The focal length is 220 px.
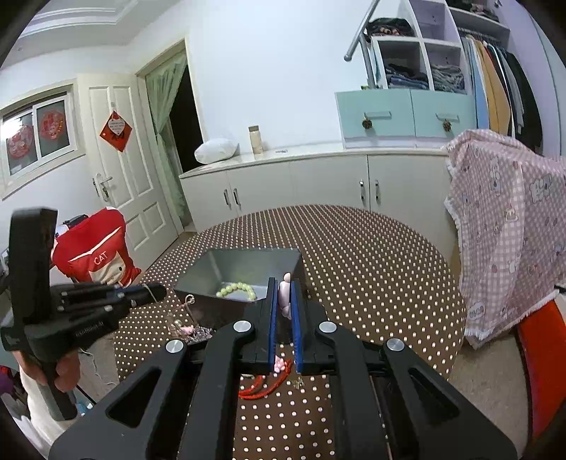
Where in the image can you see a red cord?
(272, 387)

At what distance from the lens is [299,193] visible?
1.088 m

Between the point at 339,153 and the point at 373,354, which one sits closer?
the point at 373,354

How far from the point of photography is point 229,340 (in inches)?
2.63

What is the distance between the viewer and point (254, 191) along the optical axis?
1172 millimetres

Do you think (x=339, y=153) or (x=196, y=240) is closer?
(x=196, y=240)

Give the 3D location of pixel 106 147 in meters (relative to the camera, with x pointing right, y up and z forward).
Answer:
(-1.504, 0.710, 1.316)

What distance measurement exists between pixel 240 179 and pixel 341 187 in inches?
21.34

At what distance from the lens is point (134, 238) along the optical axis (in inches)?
66.33

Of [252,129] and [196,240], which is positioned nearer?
[196,240]

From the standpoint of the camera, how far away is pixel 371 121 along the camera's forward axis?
0.881m

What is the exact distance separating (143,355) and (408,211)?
3.592 feet

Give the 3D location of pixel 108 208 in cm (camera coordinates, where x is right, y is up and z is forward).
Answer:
(-86.3, 11.0, 82.8)

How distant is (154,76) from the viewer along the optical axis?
1.608 meters

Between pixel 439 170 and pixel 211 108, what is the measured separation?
162.6cm

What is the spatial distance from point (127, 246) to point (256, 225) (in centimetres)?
170.6

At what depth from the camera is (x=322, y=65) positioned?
3.579 feet

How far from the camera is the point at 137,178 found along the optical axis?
1729mm
